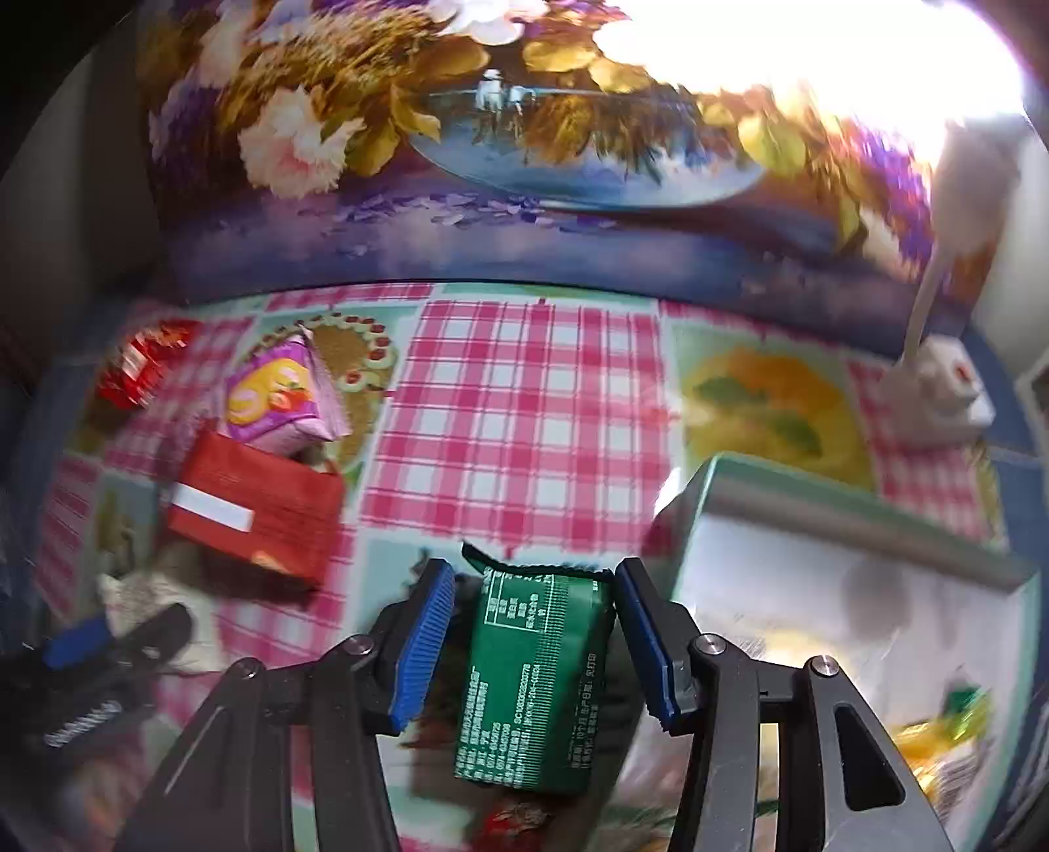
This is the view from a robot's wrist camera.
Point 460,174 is 0.062 metres above the table.
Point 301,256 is 0.025 metres above the table.
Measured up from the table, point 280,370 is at 0.034 metres.
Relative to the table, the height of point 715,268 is 0.024 metres.
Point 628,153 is 0.075 metres above the table.
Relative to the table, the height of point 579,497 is 0.000 metres.
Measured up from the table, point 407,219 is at 0.039 metres.
